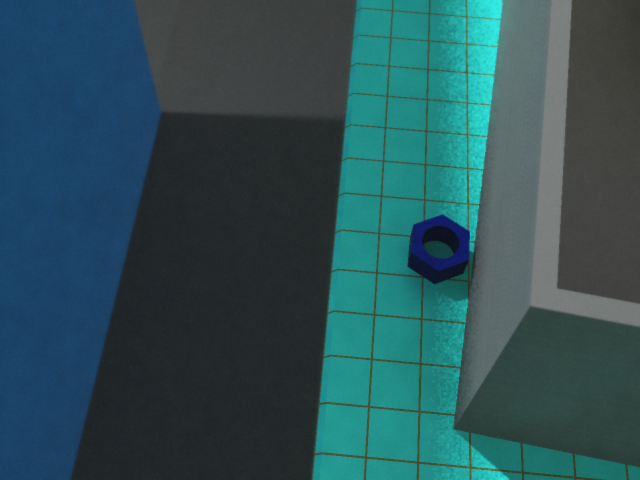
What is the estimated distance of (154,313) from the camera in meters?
1.098

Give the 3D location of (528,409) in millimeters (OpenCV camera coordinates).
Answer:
(47, 38, 173)

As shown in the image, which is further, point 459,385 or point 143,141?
point 143,141

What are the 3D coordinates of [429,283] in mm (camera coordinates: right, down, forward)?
(31, 12, 216)

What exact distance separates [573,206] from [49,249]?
0.717 meters

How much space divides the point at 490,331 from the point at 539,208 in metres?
0.037

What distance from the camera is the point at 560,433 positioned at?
18.2 centimetres

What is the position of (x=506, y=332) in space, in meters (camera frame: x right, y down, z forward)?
(0.036, 0.018, 0.147)

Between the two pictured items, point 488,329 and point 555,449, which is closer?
point 488,329

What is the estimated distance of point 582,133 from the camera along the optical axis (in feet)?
0.788

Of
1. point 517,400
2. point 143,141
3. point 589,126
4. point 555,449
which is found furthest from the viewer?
point 143,141

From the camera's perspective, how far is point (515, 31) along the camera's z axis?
0.723 feet

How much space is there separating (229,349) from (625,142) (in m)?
0.884

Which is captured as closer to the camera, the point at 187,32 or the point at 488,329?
the point at 488,329

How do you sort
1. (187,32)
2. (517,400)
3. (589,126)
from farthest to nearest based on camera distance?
(187,32)
(589,126)
(517,400)

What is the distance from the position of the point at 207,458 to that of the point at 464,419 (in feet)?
2.839

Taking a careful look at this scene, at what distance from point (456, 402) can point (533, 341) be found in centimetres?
6.1

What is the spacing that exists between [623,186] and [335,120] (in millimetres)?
1068

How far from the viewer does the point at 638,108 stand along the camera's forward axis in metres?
0.246

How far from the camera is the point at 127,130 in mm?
1095

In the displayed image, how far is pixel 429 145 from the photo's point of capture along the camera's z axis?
0.240 metres

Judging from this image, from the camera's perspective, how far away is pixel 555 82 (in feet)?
0.510

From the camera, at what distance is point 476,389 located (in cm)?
17.0
